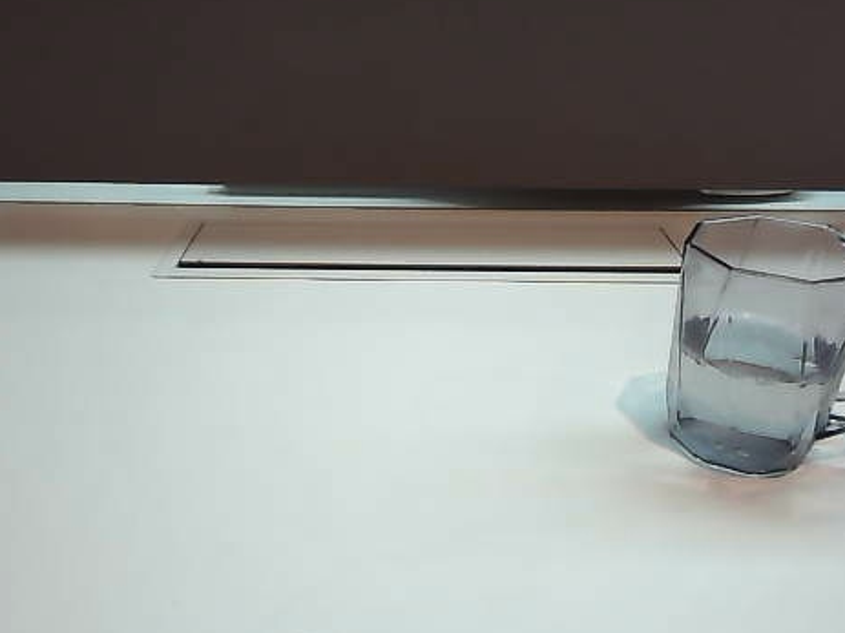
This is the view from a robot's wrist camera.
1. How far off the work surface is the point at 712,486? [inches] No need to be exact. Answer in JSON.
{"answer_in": 0}
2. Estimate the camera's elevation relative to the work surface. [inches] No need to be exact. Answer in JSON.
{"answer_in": 9}
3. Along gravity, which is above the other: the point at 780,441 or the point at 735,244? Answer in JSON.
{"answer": "point at 735,244"}
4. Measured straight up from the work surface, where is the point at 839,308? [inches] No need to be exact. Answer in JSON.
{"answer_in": 4}
